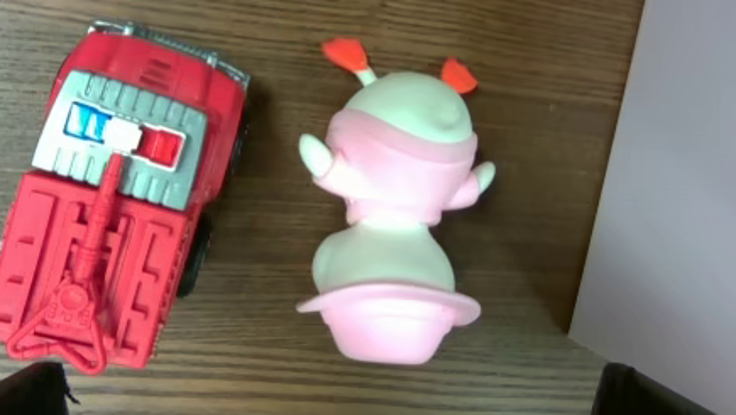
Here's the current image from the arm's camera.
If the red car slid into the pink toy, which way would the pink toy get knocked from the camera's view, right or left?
right
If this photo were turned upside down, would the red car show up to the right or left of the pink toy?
right
